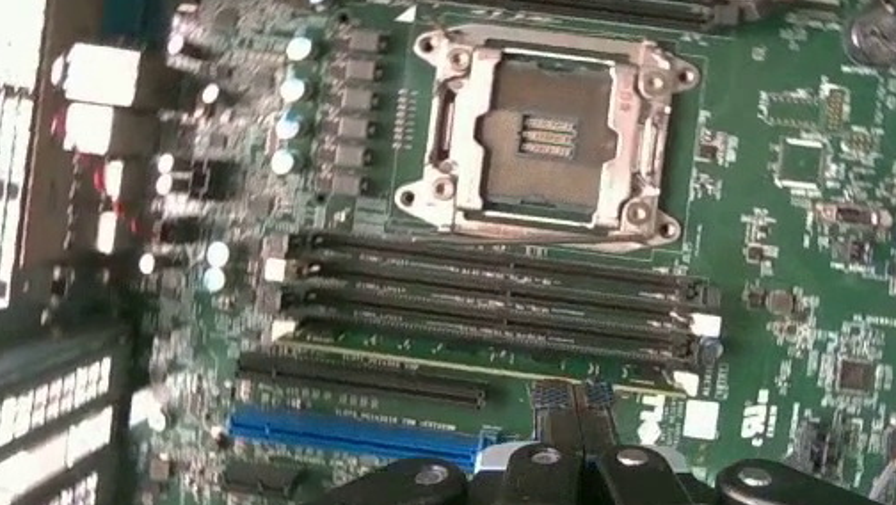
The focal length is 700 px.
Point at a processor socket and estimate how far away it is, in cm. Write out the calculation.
Position in the image: (548, 128)
Edge pixels: (429, 126), (664, 150)
Size in the image = √((664 − 429)² + (150 − 126)²) = 236 px
True size ≈ 8.4 cm
Depth = focal length × true size ÷ size in the image = 700 × 8.4 ÷ 236 = 24.9 cm
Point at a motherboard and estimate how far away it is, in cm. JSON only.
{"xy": [500, 141], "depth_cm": 25.2}
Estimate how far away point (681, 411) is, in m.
0.254
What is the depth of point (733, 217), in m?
0.254
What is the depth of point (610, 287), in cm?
25.1
